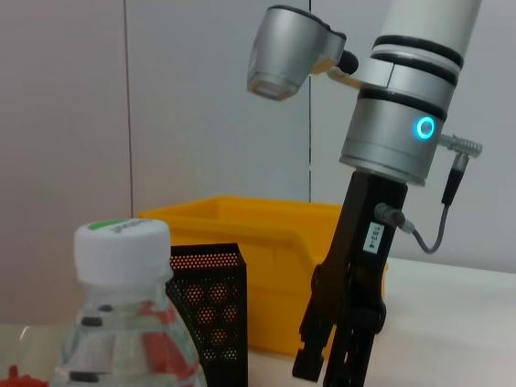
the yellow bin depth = 0.478 m
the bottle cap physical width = 0.031 m
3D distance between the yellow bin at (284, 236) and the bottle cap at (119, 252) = 0.303 m
